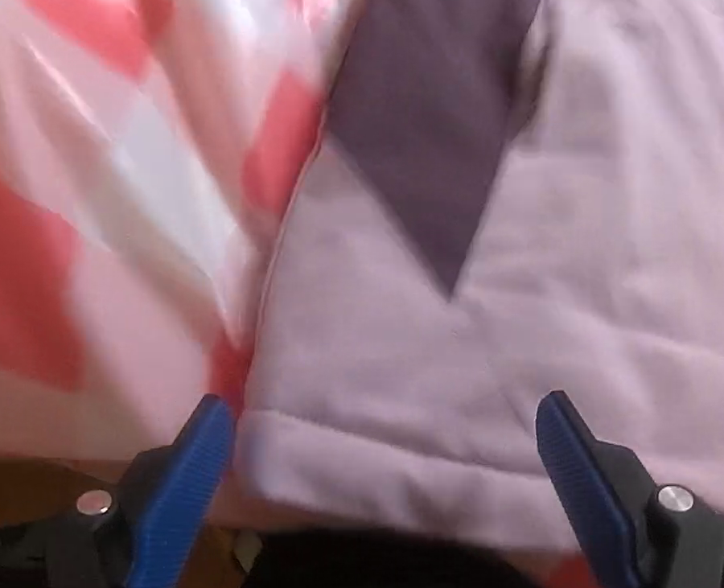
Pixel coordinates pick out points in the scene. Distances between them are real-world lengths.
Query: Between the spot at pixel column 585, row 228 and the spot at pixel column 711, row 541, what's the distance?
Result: About 13 cm apart.
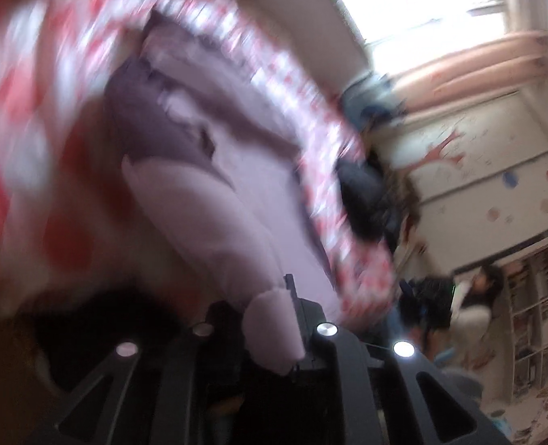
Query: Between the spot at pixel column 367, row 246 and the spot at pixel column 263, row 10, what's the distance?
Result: About 122 cm apart.
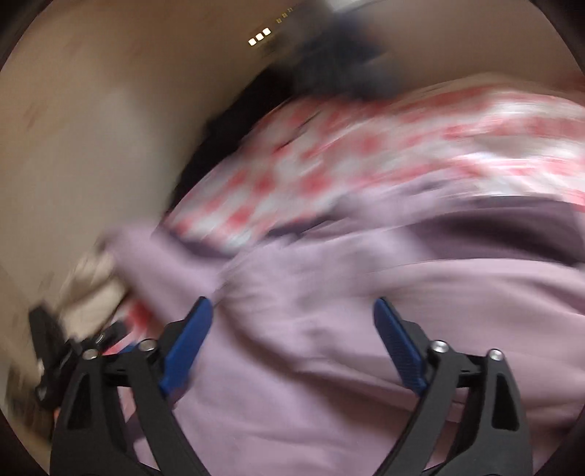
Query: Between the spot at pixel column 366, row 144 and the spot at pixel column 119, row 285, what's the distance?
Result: About 60 cm apart.
